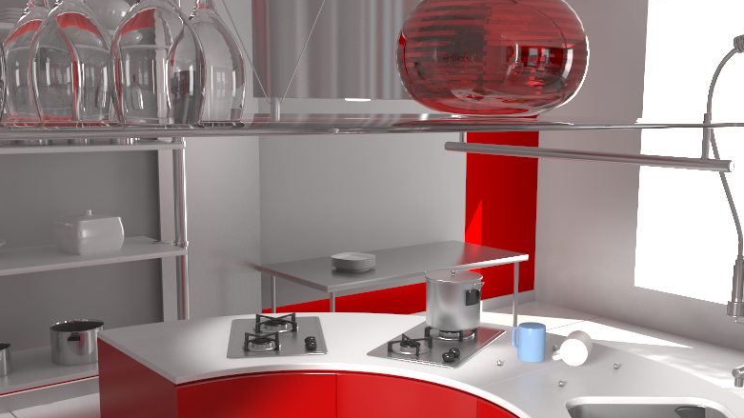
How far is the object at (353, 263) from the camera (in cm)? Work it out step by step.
Opposite edges: (331, 262), (375, 263)
True span ≈ 25.3 cm
Span in pixels = √((375 − 331)² + (263 − 262)²) = 44 px
Focal length ≈ 840 px
Depth = focal length × true span ÷ span in pixels = 840 × 25.3 ÷ 44 = 483.0 cm
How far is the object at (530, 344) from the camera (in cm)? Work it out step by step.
Opposite edges: (529, 322), (529, 362)
True span ≈ 11.9 cm
Span in pixels = 362 − 322 = 40 px
Depth = focal length × true span ÷ span in pixels = 840 × 11.9 ÷ 40 = 249.9 cm
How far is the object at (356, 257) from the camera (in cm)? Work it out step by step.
Opposite edges: (331, 256), (375, 256)
True span ≈ 25.5 cm
Span in pixels = 375 − 331 = 44 px
Depth = focal length × true span ÷ span in pixels = 840 × 25.5 ÷ 44 = 486.8 cm
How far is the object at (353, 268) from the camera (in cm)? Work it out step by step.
Opposite edges: (333, 269), (374, 269)
True span ≈ 24.4 cm
Span in pixels = 374 − 333 = 41 px
Depth = focal length × true span ÷ span in pixels = 840 × 24.4 ÷ 41 = 499.9 cm
